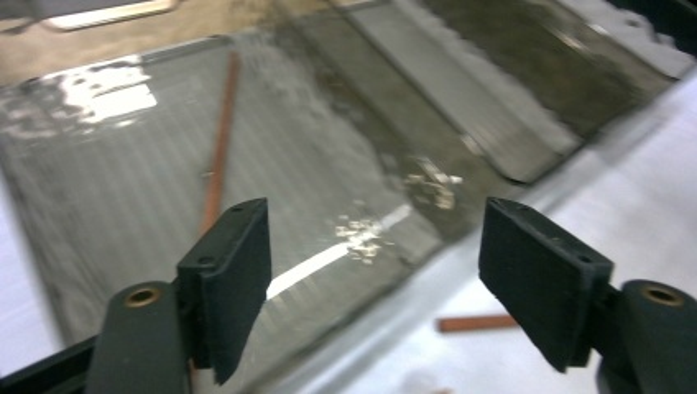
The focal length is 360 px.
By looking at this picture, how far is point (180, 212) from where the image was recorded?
0.213 metres

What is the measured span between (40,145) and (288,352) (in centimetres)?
19.9

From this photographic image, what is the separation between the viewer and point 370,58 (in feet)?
0.719

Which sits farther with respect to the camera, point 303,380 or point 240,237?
point 303,380

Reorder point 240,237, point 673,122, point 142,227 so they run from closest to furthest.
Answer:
point 240,237, point 142,227, point 673,122

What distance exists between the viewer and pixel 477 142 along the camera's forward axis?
0.969ft

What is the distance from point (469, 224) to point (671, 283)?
17.5 cm

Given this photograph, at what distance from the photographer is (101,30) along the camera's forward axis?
0.865ft

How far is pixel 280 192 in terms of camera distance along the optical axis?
23.4 cm

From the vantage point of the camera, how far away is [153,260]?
0.196 meters

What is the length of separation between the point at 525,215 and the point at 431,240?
0.154 m

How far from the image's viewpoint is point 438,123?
0.649 ft

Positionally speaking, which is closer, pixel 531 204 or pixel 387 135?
pixel 387 135

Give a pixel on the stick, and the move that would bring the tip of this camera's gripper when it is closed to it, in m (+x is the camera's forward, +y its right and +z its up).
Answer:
[472, 324], offset (0.098, 0.064, -0.068)

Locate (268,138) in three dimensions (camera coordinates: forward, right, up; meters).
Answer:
(0.255, -0.057, 0.042)

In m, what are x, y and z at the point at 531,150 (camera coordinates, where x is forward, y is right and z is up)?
(0.303, 0.156, 0.040)

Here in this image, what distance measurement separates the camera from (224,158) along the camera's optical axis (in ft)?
0.786

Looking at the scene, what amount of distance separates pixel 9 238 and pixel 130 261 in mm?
63
